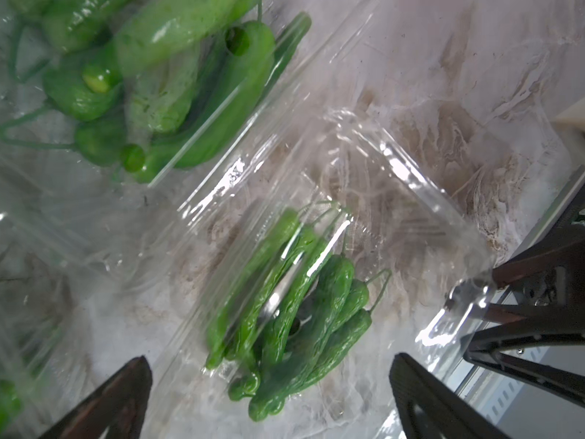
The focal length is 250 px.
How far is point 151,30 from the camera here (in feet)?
0.28

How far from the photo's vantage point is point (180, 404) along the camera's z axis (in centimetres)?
14.9

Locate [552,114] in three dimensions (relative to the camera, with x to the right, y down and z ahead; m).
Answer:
(0.260, -0.099, 0.276)

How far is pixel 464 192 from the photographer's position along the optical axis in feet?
0.78

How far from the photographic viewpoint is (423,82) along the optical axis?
0.671 feet

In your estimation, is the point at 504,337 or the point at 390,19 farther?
the point at 390,19

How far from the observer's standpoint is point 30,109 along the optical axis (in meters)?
0.11

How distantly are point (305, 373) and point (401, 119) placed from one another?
0.18 meters

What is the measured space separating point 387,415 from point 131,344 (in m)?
0.22

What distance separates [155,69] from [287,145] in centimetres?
8.8

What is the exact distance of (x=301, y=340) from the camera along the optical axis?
0.15 m

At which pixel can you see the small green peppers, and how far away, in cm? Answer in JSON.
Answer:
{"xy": [289, 304], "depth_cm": 15.1}

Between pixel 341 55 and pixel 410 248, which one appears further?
pixel 410 248

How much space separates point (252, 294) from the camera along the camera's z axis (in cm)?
15.0

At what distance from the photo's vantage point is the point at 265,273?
0.15 m

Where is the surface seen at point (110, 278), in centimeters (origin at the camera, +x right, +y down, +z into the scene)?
(-10.1, 3.1, 12.7)

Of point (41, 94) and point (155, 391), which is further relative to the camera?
point (155, 391)

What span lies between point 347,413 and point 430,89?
0.26 meters

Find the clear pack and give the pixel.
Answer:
[418,182]
